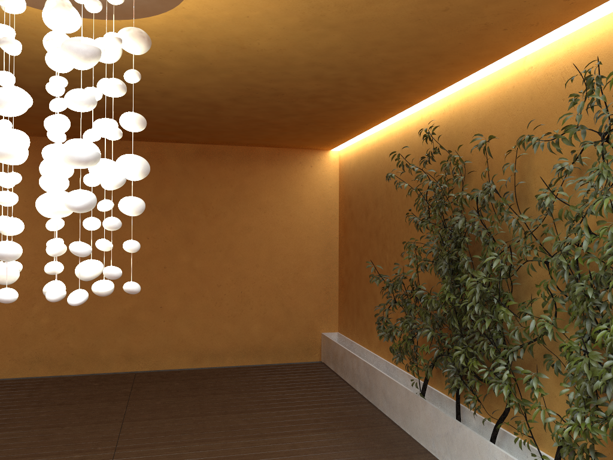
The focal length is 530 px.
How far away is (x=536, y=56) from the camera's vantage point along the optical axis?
349 cm

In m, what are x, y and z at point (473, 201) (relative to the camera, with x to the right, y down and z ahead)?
(1.32, -0.22, 4.20)

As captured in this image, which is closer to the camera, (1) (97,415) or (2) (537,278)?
(2) (537,278)

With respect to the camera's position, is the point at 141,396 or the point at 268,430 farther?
the point at 141,396

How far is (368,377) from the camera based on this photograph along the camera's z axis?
5.72m

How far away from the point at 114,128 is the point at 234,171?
16.4 ft

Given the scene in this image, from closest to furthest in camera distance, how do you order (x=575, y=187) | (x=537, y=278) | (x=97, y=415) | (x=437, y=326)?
1. (x=575, y=187)
2. (x=537, y=278)
3. (x=437, y=326)
4. (x=97, y=415)

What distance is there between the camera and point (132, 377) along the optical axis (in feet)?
21.5

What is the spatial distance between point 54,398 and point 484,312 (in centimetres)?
465

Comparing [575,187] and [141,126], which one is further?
[575,187]

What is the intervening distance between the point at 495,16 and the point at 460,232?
1629 mm

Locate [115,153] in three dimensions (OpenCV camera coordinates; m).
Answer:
(-2.48, -0.99, 6.88)

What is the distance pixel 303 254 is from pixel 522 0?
510cm

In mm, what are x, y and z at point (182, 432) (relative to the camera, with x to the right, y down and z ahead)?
(-1112, 1809, 4754)

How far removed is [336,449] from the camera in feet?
14.4

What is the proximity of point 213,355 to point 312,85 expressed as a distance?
4236 mm

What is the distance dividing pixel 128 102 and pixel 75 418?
10.0ft

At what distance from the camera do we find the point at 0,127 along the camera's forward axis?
2171mm

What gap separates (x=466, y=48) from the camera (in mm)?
3466

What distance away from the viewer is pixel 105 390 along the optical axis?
6002 millimetres

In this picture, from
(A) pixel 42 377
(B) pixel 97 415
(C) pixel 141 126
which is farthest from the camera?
(A) pixel 42 377

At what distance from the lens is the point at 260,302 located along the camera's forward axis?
24.0 ft

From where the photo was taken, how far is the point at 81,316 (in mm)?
6759
